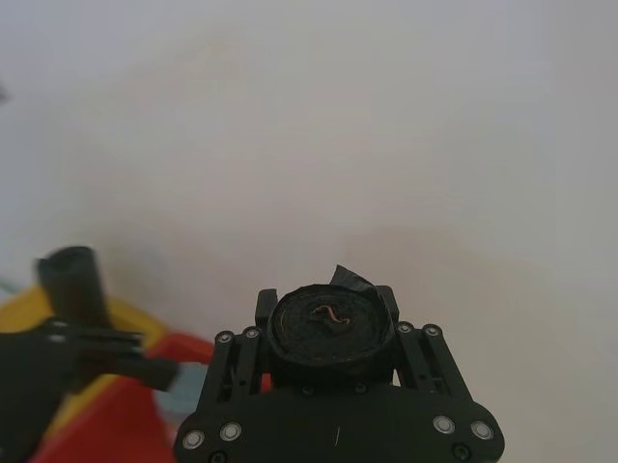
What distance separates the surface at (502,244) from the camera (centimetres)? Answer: 21.6 cm
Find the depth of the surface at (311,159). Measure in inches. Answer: 9.8 in
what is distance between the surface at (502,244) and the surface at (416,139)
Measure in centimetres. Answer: 7.8 cm
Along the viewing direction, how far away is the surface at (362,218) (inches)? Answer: 9.8 in
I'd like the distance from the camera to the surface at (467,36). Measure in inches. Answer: 7.2 in
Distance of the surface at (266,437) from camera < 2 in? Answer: no
